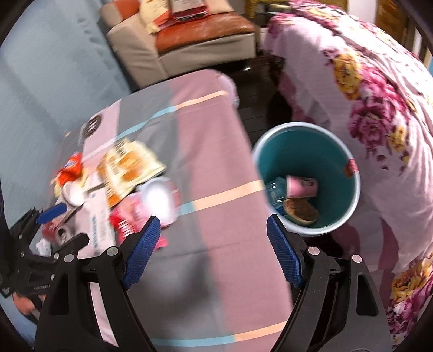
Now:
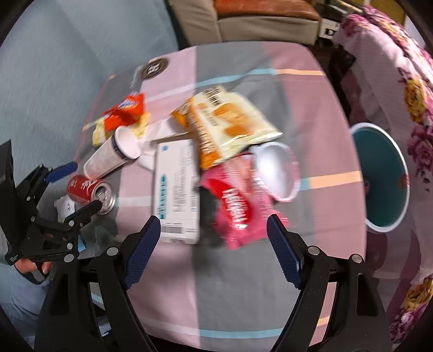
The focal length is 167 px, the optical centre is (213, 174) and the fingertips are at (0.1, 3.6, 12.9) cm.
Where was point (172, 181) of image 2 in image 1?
[98, 219]
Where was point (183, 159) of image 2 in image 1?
[103, 201]
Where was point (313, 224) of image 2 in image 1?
[201, 243]
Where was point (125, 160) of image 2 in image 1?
[75, 207]
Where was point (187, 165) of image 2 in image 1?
[105, 206]
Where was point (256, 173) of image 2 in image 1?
[138, 206]
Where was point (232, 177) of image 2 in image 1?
[122, 212]
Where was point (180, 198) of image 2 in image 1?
[103, 231]
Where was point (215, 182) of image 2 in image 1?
[112, 217]
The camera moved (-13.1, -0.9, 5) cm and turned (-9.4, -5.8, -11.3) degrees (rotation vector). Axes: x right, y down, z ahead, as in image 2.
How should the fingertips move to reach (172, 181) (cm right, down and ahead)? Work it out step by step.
In image 1: (98, 219)
Lens distortion: too large to triangulate
Depth: about 20.9 cm
Right of the camera: about -5.3 cm
Down from the camera: about 0.9 cm
From the fingertips = (right, down, depth) - fingertips = (-5.3, 0.9, 20.9) - (0.1, 3.6, 12.9) = (-5.4, -2.7, 8.0) cm
Between the fingers? no
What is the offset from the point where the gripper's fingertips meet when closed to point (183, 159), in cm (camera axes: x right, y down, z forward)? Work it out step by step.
In image 1: (103, 201)
Lens distortion: too large to triangulate
Depth: about 21.3 cm
Right of the camera: about -3.9 cm
Down from the camera: about -2.1 cm
From the fingertips = (right, down, depth) - fingertips = (-3.9, -2.1, 21.3) - (0.1, 3.6, 12.9) = (-4.0, -5.7, 8.4) cm
Between the fingers? no
